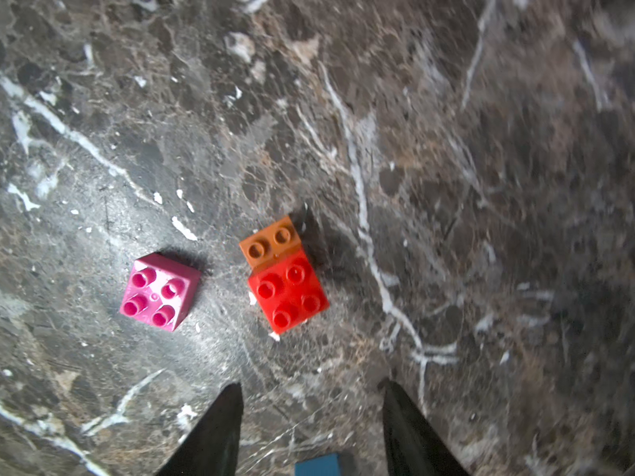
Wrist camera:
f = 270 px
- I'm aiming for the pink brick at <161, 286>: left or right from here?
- Left.
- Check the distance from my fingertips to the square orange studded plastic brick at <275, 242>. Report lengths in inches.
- 2.9 inches.
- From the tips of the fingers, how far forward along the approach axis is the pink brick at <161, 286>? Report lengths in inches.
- 2.4 inches.
